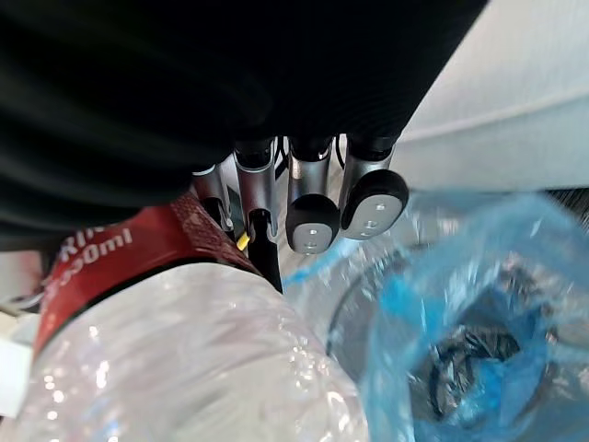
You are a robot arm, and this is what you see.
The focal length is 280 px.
What's the z-distance of the point at (185, 401) from the camera?
Answer: About 58 millimeters from the camera.
Would you say the point at (50, 303) is behind the point at (218, 180), depth-wise, from the camera's view?
Answer: no
Is the point at (236, 275) or the point at (386, 188) the nearer one?
Answer: That would be the point at (236, 275).
Report the depth value at the point at (60, 238).
Answer: Its depth is about 66 millimeters.
What's the camera's distance to the point at (236, 368)?
Answer: 62 millimeters, roughly.
